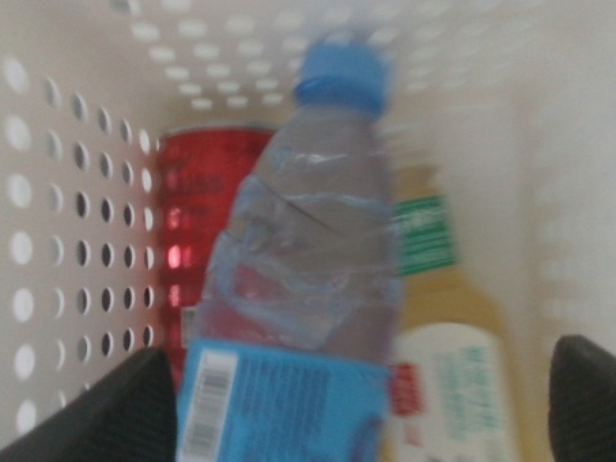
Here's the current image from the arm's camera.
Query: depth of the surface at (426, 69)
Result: Looks like 251 mm.
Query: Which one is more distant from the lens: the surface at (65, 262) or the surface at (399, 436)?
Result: The surface at (399, 436), by depth.
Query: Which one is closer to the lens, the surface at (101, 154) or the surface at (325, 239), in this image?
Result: Closer: the surface at (325, 239)
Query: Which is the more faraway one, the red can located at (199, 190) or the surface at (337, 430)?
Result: That would be the red can located at (199, 190).
